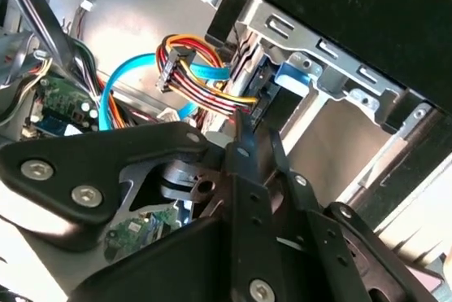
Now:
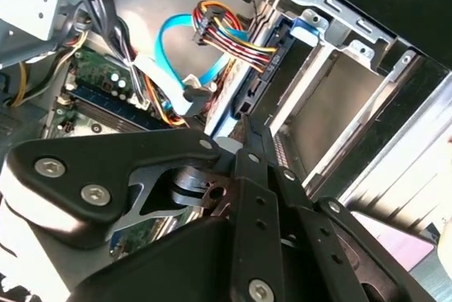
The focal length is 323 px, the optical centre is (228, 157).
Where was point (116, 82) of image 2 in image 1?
[87, 112]
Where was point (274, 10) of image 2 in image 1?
[257, 47]
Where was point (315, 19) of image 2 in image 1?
[306, 64]
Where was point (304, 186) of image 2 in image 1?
hidden
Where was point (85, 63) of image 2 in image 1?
[53, 90]
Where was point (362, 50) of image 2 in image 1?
[365, 101]
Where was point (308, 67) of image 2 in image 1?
[298, 117]
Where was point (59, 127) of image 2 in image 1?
hidden
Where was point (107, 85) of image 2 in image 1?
[78, 115]
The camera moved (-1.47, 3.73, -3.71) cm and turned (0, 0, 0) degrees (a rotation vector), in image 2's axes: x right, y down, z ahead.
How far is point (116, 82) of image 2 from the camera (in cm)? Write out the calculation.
Match in image 1: (87, 112)
Lens distortion: small
With the camera's turn undone = (87, 112) rotated by (0, 0, 0) degrees = (87, 112)
Parallax in y = 112 - 82 = 30 px
Pixels from centre = 112 - 157 = -45 px
Depth = (focal length * move down - pixels from centre * move ahead) / parallax = (323 * 3.73 - (-45) * (-3.71)) / 30 = (1204.79 - 166.95) / 30 = 1037.84 / 30 = 34.6 cm
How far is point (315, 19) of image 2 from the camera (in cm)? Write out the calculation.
Match in image 1: (306, 64)
Lens distortion: small
With the camera's turn undone = (306, 64) rotated by (0, 0, 0) degrees = (306, 64)
Parallax in y = 64 - 19 = 45 px
Pixels from centre = 64 - 157 = -93 px
Depth = (focal length * move down - pixels from centre * move ahead) / parallax = (323 * 3.73 - (-93) * (-3.71)) / 45 = (1204.79 - 345.03) / 45 = 859.76 / 45 = 19.1 cm
